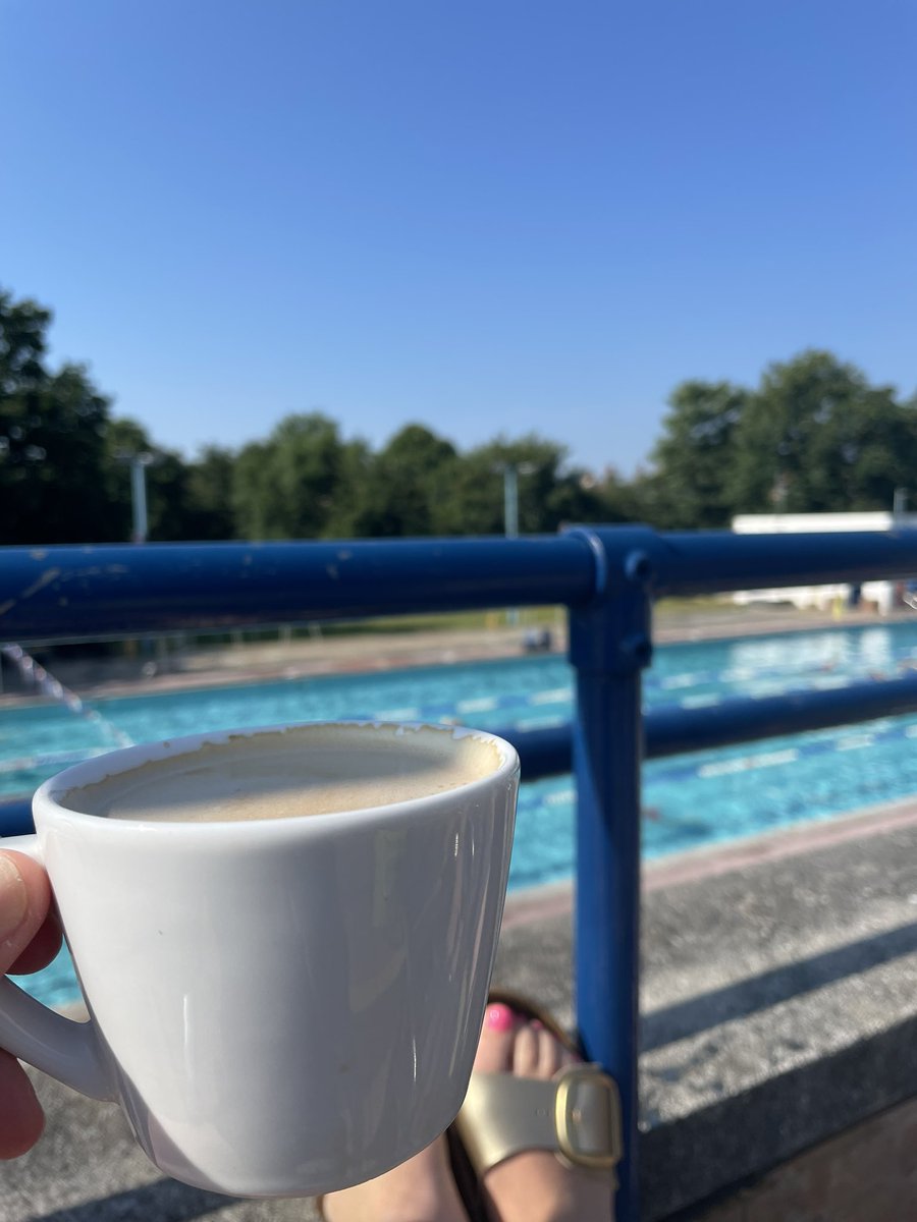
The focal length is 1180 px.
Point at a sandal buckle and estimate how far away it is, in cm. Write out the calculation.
Pixel: (588, 1117)
Opposite edges: (580, 1064), (597, 1169)
Size in pixels = √((597 − 580)² + (1169 − 1064)²) = 106 px
Actual size ≈ 5.2 cm
Distance from the camera = focal length × actual size ÷ size in pixels = 1180 × 5.2 ÷ 106 = 57.9 cm
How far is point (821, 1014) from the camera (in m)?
0.753
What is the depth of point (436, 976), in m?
0.335
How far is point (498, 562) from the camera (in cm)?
54.9
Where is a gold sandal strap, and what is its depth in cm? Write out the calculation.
Pixel: (543, 1117)
Opposite edges: (456, 1119), (619, 1116)
Size in pixels = √((619 − 456)² + (1119 − 1116)²) = 163 px
Actual size ≈ 7.9 cm
Distance from the camera = focal length × actual size ÷ size in pixels = 1180 × 7.9 ÷ 163 = 57.2 cm
